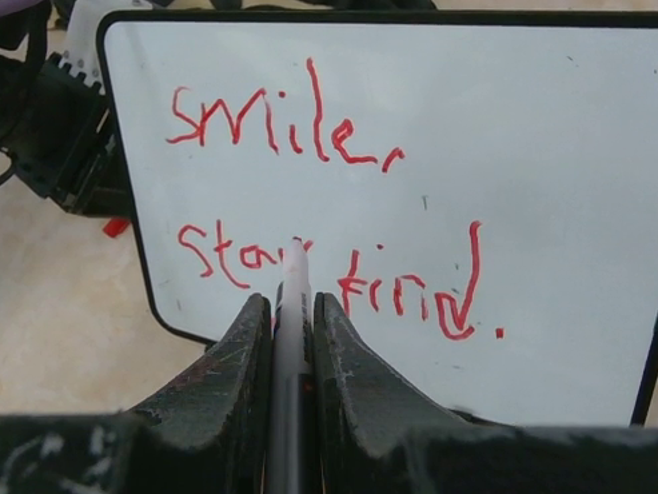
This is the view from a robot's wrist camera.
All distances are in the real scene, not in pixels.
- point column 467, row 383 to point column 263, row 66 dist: 196 mm
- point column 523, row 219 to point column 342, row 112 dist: 96 mm
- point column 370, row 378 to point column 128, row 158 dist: 294 mm
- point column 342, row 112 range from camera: 272 mm
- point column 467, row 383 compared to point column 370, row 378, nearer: point column 370, row 378
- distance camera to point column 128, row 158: 344 mm
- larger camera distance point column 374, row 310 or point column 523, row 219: point column 374, row 310
